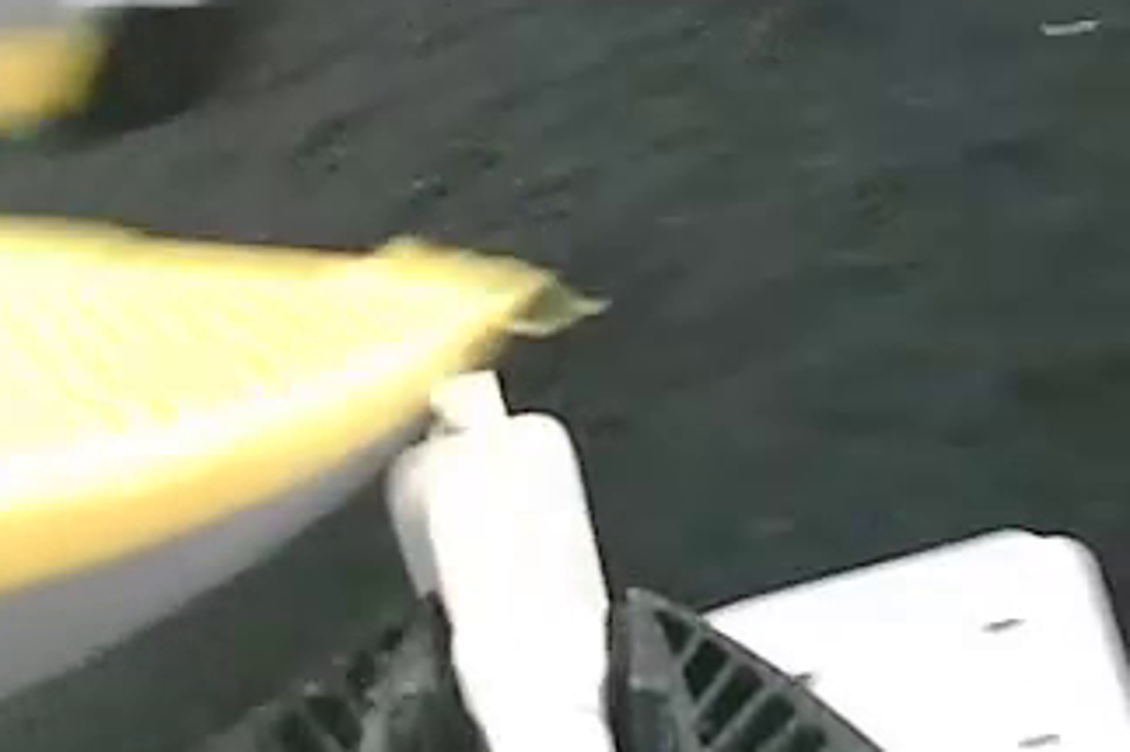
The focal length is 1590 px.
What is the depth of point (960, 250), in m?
0.191
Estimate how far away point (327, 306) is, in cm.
10.6
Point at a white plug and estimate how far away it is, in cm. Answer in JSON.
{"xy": [491, 498], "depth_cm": 12.6}
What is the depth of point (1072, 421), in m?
0.184
